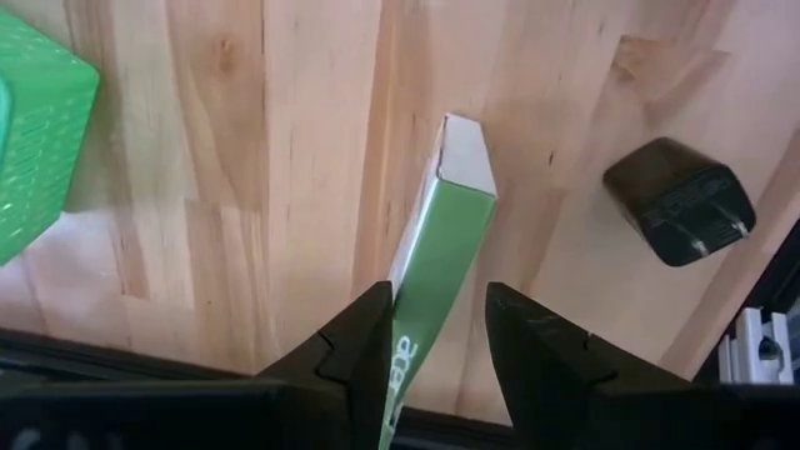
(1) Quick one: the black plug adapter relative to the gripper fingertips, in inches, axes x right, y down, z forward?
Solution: (3.1, -1.1, 0.8)
